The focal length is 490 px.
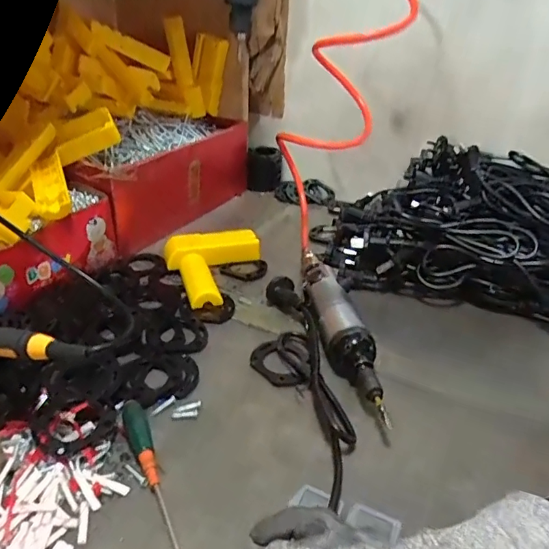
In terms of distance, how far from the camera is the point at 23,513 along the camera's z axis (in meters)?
0.31

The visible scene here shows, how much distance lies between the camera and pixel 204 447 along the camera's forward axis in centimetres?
36.8

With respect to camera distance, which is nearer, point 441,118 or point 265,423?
point 265,423

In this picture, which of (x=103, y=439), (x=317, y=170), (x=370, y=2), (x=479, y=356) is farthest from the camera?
(x=317, y=170)

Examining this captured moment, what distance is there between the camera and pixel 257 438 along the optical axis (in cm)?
38.0

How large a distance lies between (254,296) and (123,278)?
0.15 m

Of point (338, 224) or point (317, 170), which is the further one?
point (317, 170)

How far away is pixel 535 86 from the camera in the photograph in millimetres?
509

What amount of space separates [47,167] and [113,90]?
0.21 m

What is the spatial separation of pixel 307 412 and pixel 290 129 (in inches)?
28.09

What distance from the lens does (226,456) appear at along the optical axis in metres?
0.36

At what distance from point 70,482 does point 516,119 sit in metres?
0.61

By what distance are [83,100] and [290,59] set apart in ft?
1.14

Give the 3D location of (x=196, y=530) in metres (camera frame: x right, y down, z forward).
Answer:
(-0.050, 0.164, 0.310)

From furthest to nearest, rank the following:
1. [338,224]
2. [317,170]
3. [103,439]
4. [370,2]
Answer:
1. [317,170]
2. [370,2]
3. [338,224]
4. [103,439]

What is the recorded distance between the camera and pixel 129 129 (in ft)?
2.26

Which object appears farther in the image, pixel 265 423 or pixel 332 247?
pixel 332 247

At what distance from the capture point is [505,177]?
609mm

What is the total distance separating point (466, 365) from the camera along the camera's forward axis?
459 millimetres

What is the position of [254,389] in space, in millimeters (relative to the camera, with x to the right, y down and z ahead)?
(-17, 99, 418)

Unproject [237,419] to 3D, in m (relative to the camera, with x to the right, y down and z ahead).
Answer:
(-0.030, 0.118, 0.393)

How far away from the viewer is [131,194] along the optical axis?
23.64 inches

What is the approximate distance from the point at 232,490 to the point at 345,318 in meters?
0.18
